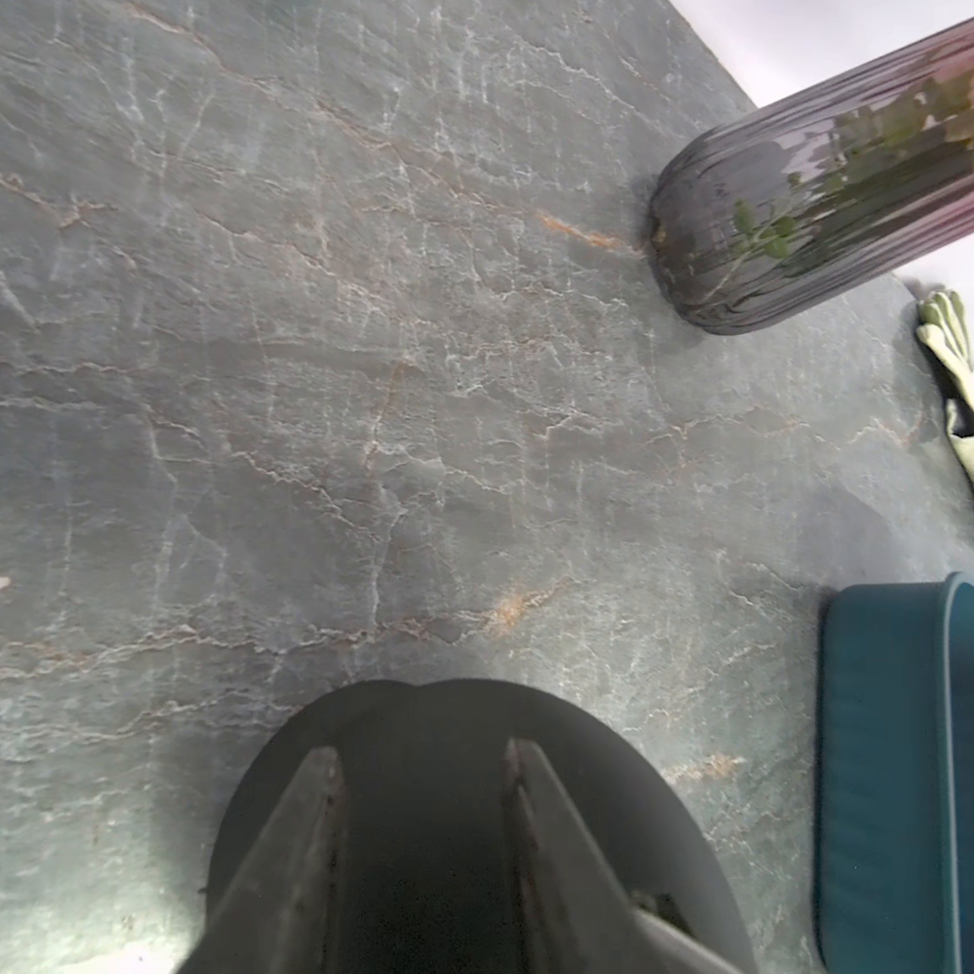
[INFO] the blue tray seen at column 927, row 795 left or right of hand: Right
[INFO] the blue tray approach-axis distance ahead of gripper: 0.126 meters
